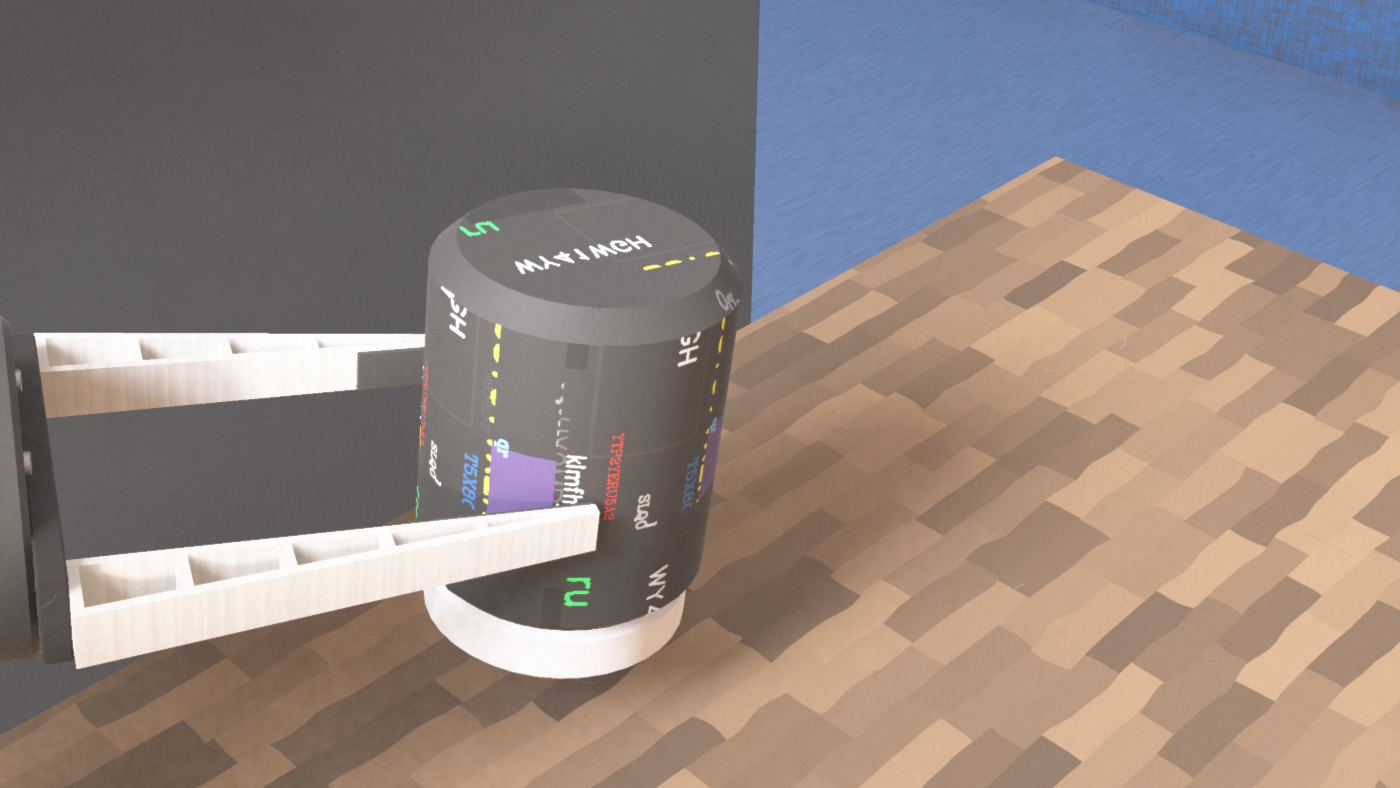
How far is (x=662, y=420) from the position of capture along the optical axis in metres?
0.403

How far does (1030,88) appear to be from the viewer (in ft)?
7.859

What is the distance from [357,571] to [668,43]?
1.576 feet

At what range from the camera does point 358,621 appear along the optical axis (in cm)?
50.3

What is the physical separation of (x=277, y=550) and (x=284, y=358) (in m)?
0.080

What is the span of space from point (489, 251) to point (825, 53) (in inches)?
84.13

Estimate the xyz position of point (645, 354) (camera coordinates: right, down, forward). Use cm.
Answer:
(-1.2, -0.9, 39.1)

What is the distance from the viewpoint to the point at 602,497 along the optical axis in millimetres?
408

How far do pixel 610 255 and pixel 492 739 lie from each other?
0.138 m

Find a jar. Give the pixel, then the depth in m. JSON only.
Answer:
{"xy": [573, 411], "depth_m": 0.395}

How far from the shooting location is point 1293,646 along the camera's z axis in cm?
49.7

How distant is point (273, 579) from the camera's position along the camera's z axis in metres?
0.368

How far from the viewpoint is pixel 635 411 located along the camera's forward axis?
398mm

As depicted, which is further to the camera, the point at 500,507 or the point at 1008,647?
the point at 1008,647

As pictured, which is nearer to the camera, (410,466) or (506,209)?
(506,209)

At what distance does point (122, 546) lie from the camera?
2.306 feet

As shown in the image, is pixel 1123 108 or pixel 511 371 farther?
pixel 1123 108

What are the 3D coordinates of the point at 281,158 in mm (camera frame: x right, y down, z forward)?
(-160, -90, 681)
